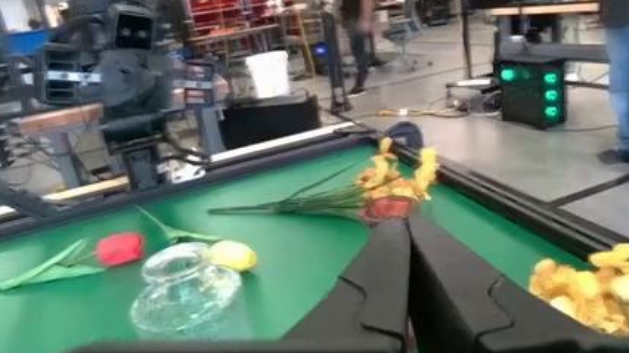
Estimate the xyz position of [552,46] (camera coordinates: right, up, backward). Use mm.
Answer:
(1860, 1012, -3554)

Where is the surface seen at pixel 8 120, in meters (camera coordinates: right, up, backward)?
(-1.210, 0.225, -1.977)

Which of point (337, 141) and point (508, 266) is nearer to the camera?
point (508, 266)

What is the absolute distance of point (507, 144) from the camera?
3294mm

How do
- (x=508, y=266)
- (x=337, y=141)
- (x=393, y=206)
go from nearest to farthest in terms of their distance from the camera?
(x=508, y=266), (x=393, y=206), (x=337, y=141)

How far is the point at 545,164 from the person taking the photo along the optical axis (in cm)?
282.3

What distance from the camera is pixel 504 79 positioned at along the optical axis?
370.4cm

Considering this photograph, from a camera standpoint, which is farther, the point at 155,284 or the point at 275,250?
the point at 275,250

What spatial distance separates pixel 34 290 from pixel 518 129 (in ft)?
11.519

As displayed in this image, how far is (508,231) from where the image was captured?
1.582ft

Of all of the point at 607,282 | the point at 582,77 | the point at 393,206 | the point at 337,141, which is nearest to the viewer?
the point at 607,282

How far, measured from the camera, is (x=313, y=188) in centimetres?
69.7

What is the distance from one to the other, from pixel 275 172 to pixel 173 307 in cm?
49.2

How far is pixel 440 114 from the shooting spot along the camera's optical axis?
4179mm

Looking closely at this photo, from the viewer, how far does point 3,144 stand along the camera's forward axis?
6.514 feet

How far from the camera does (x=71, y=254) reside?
614 millimetres

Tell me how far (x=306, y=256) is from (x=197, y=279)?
0.685ft

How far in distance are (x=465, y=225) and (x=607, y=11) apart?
2.311m

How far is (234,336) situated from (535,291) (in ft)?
0.700

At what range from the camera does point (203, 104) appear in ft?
1.987

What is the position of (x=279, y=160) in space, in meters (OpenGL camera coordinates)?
(-0.056, 0.028, -0.815)

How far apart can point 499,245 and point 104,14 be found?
50.5 cm
